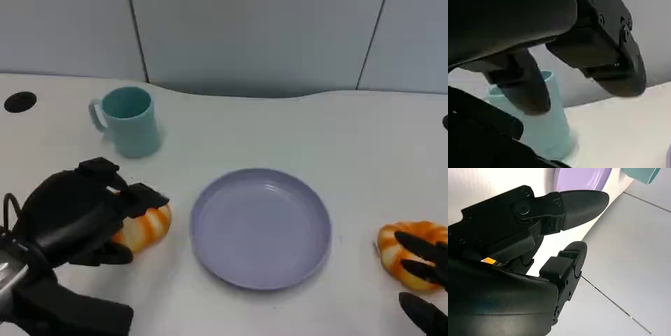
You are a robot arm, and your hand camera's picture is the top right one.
1. Give me the direct distance from the spot at (609, 102) to the mug @ (548, 130). Measure in mm.
about 155 millimetres
2. How far apart, point to point, are the spot at (634, 114) and the spot at (583, 130) in mm?
about 70 millimetres
3. How far into the scene is the spot at (586, 164), counting from the camera in mm?
about 349 millimetres
4. Say the depth of the mug @ (548, 130). Measure in mm.
about 368 millimetres
5. Based on this photo, what's the distance between the spot at (572, 97) and the spot at (657, 102) in mm?
about 148 millimetres
6. What's the distance from my viewpoint to the spot at (634, 114) in mm?
about 429 millimetres
7. Compare the depth of the spot at (659, 161) and the spot at (609, 102). Which is farther?
the spot at (609, 102)
